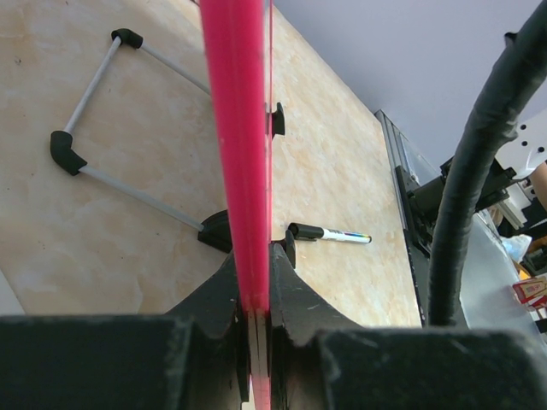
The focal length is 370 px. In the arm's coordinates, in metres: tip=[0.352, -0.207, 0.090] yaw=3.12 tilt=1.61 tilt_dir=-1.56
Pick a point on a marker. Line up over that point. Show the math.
Marker: at (308, 232)
Spot straight below the gripper: (169, 315)
Gap right in the image ≈ 0.118 m
Gap up in the image ≈ 0.118 m
Image right, in the arm's axes = (cos(yaw), sin(yaw)) = (cos(3.12), sin(3.12)) = (-1.000, 0.022)
Image up, in the arm's axes = (-sin(yaw), cos(yaw)) = (-0.022, -1.000)
Move = gap right × image right + gap up × image up = 0.118 × (-1.000, 0.022) + 0.118 × (-0.022, -1.000) = (-0.121, -0.115) m
New position = tip + move = (0.352, -0.207) + (-0.121, -0.115) = (0.231, -0.322) m
Distance to move = √((-0.121)² + (-0.115)²) = 0.167 m
Already lined up (within 0.02 m)? 0.167 ≥ 0.02, so no
